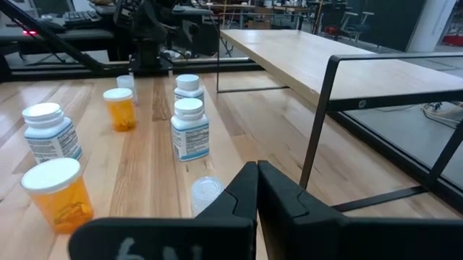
If the white cap located at (55,173) were exchanged with the small white bottle located at (189,89), would the white cap located at (55,173) have to travel rightward in the camera's view? Answer in JSON.

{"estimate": "yes"}

Is a leftward sweep from the image centre the one that risks meeting the white cap located at (55,173)? Answer in JSON.

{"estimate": "yes"}

Which direction in the camera image, left or right, would you advise sending the gripper so it ends up nearer the small white bottle located at (189,89)? Answer in JSON.

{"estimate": "left"}

Would it be incorrect to say the white cap located at (55,173) sits farther from the lens than the small white bottle located at (189,89)? Answer in JSON.

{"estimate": "yes"}

